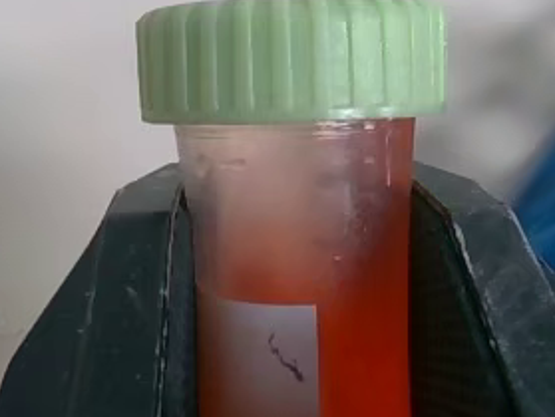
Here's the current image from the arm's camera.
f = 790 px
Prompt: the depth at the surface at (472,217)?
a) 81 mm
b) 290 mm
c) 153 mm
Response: a

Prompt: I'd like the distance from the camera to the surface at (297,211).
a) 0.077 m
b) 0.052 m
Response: a

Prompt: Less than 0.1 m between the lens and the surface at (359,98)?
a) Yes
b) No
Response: a

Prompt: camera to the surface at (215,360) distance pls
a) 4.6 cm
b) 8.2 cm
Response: b

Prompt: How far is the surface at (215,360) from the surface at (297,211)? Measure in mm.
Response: 18 mm

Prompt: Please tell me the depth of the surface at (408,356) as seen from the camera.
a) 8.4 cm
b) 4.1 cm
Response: a

